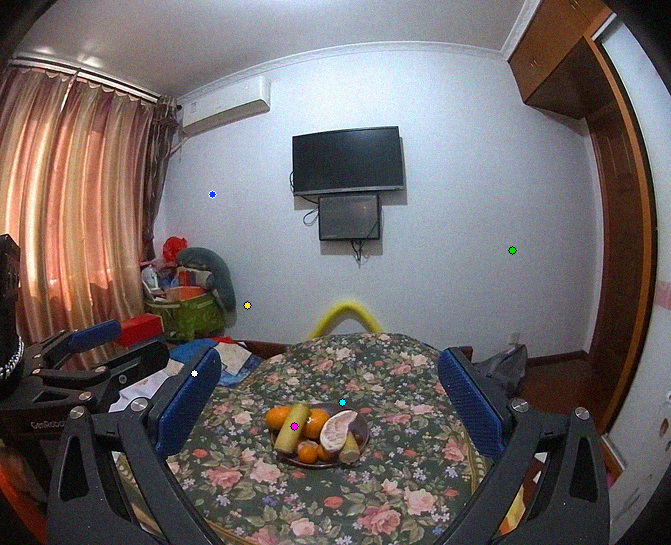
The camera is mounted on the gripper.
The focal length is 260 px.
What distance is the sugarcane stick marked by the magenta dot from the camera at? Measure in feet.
1.4
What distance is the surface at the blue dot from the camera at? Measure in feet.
6.2
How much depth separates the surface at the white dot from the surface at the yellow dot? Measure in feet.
6.0
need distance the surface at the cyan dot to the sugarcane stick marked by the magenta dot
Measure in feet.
0.8
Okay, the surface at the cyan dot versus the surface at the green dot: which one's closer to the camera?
surface at the cyan dot
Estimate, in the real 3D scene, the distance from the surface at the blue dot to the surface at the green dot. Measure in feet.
7.5
